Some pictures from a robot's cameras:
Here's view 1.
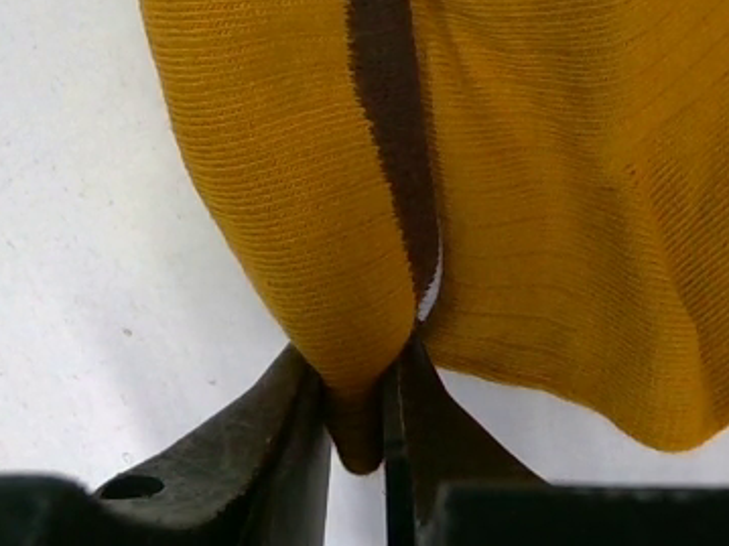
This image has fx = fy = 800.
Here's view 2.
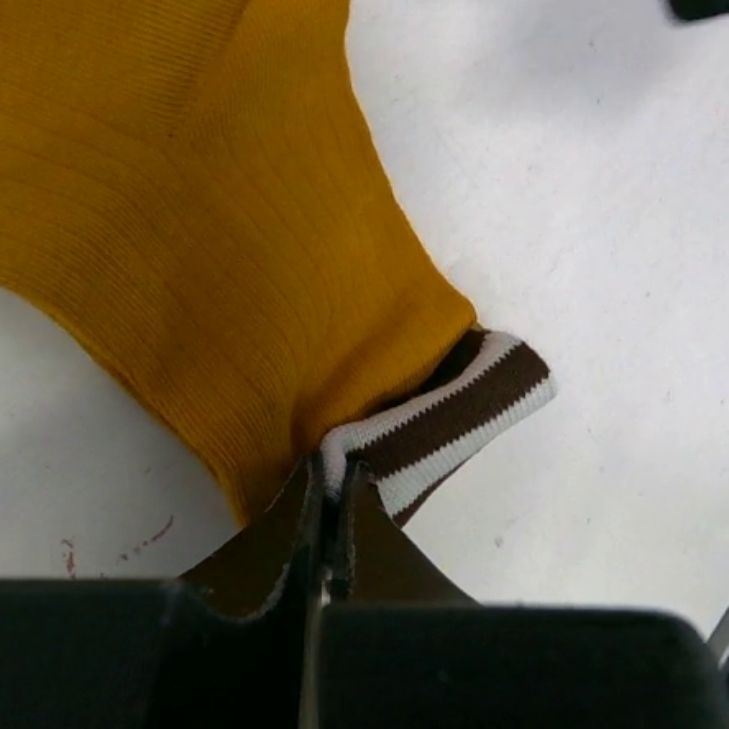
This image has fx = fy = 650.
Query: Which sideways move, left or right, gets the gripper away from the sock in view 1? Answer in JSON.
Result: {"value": "left"}
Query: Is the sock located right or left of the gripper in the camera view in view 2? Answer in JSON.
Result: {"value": "left"}
